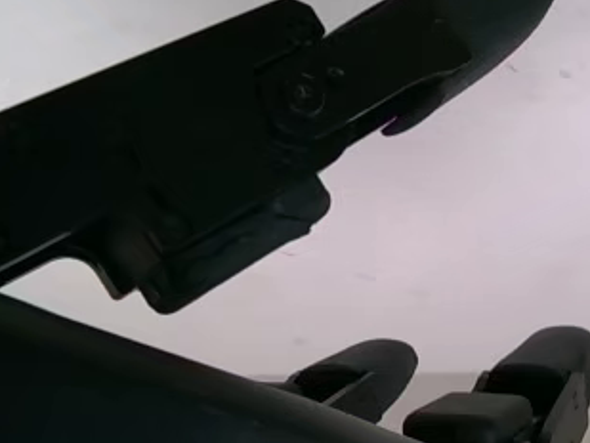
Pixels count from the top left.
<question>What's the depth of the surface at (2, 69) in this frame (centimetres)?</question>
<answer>Approximately 37.8 cm.</answer>
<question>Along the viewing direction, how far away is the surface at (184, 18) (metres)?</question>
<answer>Approximately 0.355 m.</answer>
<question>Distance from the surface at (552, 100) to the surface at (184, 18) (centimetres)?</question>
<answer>Approximately 19.8 cm.</answer>
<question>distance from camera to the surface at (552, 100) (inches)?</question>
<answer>Approximately 15.8 in.</answer>
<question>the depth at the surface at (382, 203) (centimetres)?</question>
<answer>Approximately 47.2 cm.</answer>
